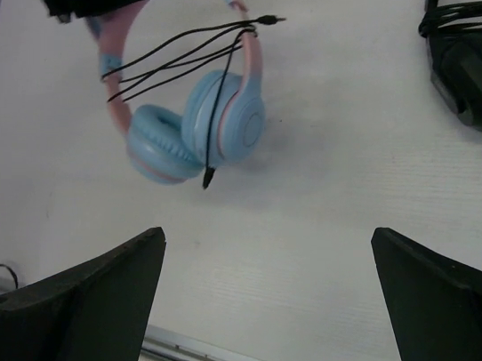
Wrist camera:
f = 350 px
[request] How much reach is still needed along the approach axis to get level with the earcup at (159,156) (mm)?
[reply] Something like 144 millimeters.
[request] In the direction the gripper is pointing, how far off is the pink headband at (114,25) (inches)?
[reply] The pink headband at (114,25): 10.9 inches.
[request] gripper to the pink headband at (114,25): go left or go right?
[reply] I'm going with left.
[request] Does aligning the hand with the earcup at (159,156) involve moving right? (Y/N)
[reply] N.
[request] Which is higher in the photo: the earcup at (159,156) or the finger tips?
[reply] The earcup at (159,156) is higher in the photo.
